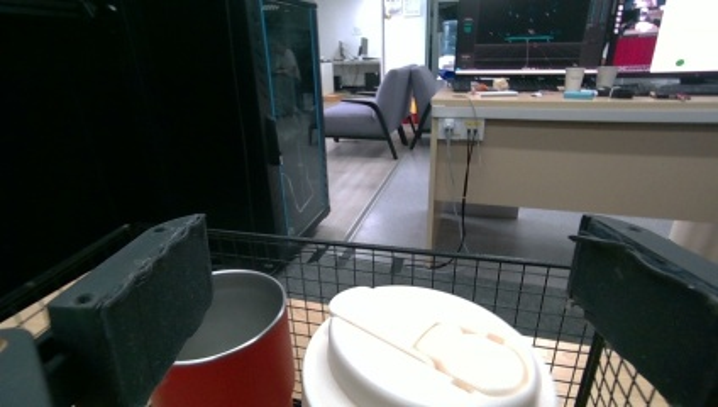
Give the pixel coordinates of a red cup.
[229, 356]
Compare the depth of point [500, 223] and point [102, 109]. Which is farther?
Point [500, 223]
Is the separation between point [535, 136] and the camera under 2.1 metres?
Yes
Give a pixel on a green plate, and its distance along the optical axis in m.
Not in this picture
